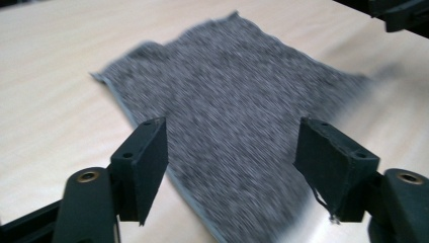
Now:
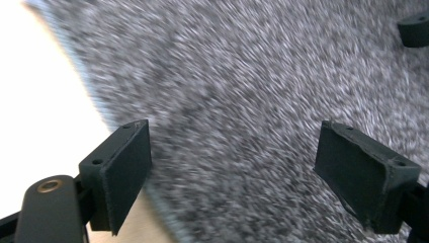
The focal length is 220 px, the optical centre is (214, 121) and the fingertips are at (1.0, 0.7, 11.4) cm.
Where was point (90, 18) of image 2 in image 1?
[130, 85]
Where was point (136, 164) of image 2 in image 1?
[157, 159]
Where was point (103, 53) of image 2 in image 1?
[138, 104]
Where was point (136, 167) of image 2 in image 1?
[157, 162]
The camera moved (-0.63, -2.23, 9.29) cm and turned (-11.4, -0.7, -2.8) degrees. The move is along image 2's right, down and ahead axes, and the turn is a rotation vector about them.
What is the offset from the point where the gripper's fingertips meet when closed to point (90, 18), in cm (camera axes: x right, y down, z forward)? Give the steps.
Same point in image 1: (130, 85)
Lens distortion: small
With the camera's turn undone = (130, 85) rotated by (11.4, 0.7, 2.8) degrees = (131, 34)
Disparity in x = 131 - 90 = 41 px
Pixels from centre = 131 - 214 = -83 px
Depth = (focal length * move right - pixels from centre * move ahead) / disparity = (220 * (-0.63) - (-83) * 9.29) / 41 = (-138.6 - (-771.07)) / 41 = 632.47 / 41 = 15.4 cm
Right of the camera = (x - centre x) * depth / focal length = (90 - 214) * 15.4 / 220 = -8.7 cm
Down from the camera = (y - centre y) * depth / focal length = (18 - 121) * 15.4 / 220 = -7.2 cm
Offset = (right, down, depth) - fingertips = (-8.7, -7.2, 15.4) - (1.0, 0.7, 11.4) = (-9.7, -7.9, 4.0) cm
If I closed now, would that point be between the fingertips? no
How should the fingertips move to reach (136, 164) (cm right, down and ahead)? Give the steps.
Same point in image 1: (157, 159)
Lens distortion: small
With the camera's turn undone = (157, 159) rotated by (11.4, 0.7, 2.8) degrees = (160, 112)
Disparity in y = 112 - 164 = -52 px
Pixels from centre = 112 - 121 = -9 px
Depth = (focal length * move down - pixels from centre * move ahead) / disparity = (220 * (-2.23) - (-9) * 9.29) / (-52) = (-490.6 - (-83.61)) / (-52) = -406.99 / (-52) = 7.8 cm
Right of the camera = (x - centre x) * depth / focal length = (136 - 214) * 7.8 / 220 = -2.8 cm
Down from the camera = (y - centre y) * depth / focal length = (164 - 121) * 7.8 / 220 = 1.5 cm
Offset = (right, down, depth) - fingertips = (-2.8, 1.5, 7.8) - (1.0, 0.7, 11.4) = (-3.8, 0.8, -3.6) cm
If I closed now, would that point be between the fingertips? maybe
